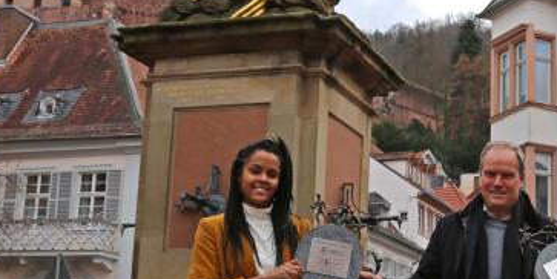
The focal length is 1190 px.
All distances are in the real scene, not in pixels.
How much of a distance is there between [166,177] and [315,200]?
3.49 feet

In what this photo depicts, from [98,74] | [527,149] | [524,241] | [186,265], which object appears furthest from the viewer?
[98,74]

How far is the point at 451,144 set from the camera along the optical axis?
255ft

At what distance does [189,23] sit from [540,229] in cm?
435

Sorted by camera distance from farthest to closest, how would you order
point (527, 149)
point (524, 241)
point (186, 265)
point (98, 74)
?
point (98, 74) > point (527, 149) > point (186, 265) > point (524, 241)

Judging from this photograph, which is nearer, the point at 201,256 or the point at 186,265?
the point at 201,256

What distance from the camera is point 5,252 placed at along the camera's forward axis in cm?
3531

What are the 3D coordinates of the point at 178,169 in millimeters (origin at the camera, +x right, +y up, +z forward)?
(-662, -200, 8106)

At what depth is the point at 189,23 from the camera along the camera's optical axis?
321 inches

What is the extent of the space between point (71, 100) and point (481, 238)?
34570mm

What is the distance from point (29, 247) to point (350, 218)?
102 ft

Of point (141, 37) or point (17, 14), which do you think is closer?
point (141, 37)

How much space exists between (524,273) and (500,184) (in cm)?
33

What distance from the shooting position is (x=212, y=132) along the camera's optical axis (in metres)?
8.02

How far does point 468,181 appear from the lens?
5751cm

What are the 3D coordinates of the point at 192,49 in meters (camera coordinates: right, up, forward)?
(-0.58, 0.61, 8.24)

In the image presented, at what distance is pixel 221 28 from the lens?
8.10 meters

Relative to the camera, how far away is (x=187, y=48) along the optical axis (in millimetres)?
8255

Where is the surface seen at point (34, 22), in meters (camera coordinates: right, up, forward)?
(-8.67, 4.20, 43.75)

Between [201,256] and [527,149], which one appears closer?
[201,256]

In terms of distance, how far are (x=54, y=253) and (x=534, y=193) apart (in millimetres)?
13964

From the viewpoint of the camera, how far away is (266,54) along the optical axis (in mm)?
8032

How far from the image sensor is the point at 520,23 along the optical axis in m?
30.8
